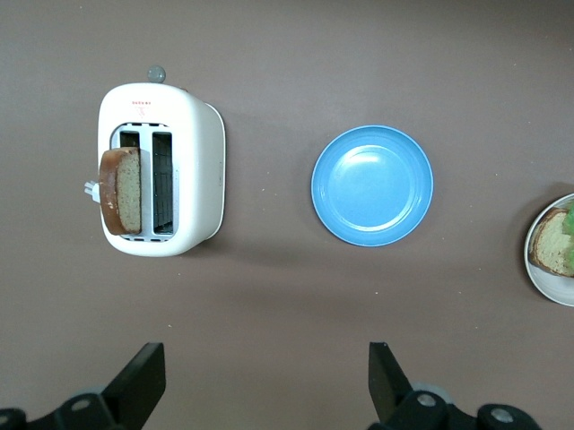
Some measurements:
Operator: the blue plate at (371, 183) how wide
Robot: roughly 0.197 metres
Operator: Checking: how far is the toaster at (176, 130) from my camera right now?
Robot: roughly 0.428 metres
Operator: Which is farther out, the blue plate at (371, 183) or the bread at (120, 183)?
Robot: the blue plate
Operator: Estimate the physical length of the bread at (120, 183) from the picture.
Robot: roughly 0.099 metres
